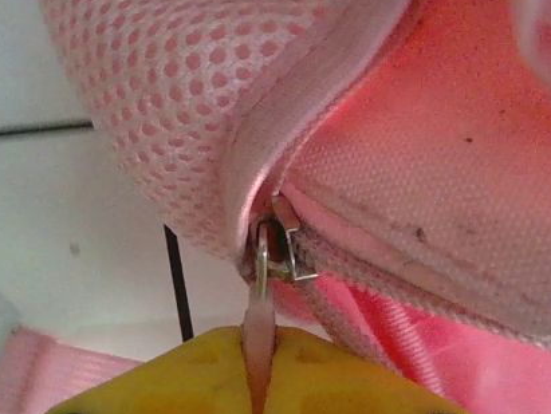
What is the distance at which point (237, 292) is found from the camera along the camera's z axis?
18.3cm

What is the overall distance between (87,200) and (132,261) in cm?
2.6

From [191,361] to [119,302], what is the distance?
0.328 feet

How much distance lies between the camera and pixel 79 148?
18.1cm

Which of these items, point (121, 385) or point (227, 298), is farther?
point (227, 298)

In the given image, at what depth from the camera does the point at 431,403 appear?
0.071m

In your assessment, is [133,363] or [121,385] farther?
[133,363]

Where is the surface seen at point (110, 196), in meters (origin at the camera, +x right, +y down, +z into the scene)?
(-0.057, -0.004, 0.180)

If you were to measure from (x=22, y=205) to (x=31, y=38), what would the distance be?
6.4 cm

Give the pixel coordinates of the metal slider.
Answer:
[280,251]

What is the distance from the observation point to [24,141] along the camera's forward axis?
176 millimetres

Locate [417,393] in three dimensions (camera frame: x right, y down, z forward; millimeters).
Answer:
(19, 25, 73)

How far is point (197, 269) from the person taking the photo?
18.2 centimetres

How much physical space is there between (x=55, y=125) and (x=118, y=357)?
0.082 meters

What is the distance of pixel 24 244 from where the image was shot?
16.8 centimetres

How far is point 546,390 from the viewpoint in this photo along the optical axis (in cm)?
20.6

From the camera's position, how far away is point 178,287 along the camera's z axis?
17.9 cm
